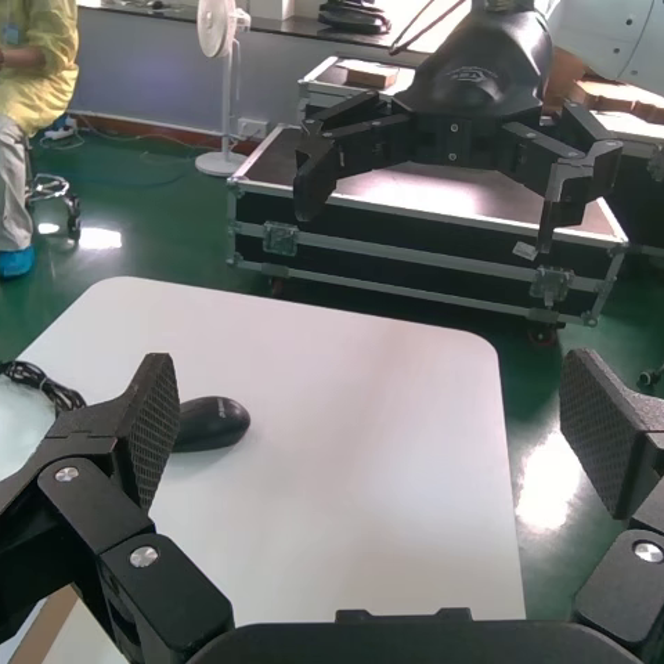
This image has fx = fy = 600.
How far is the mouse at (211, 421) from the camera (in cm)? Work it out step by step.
Physical span: about 5.3 cm
Edge pixels: (211, 397), (211, 448)
Span in pixels = 448 - 397 = 51 px
Distance from the camera = focal length * physical span / span in pixels = 600 * 5.3 / 51 = 62.4 cm
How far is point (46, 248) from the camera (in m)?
2.423
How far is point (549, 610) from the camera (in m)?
1.358
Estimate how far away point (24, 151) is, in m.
2.105
